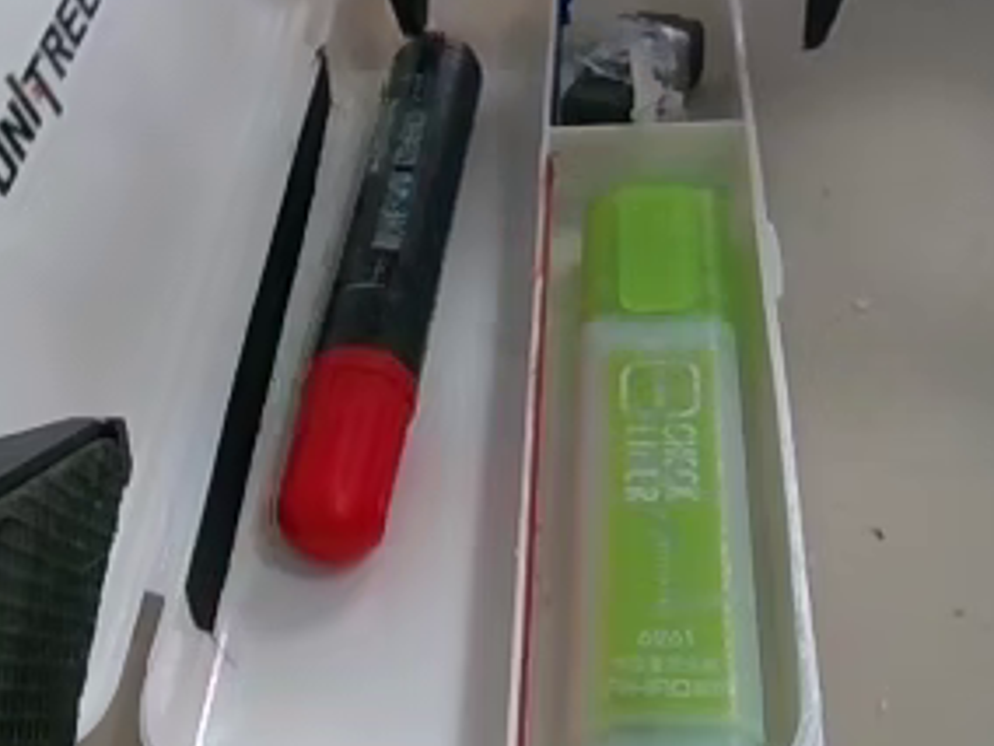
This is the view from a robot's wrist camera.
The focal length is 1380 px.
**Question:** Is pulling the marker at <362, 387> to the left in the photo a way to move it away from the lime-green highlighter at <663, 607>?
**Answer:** Yes.

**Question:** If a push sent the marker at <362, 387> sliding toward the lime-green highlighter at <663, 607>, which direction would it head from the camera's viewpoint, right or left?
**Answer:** Right.

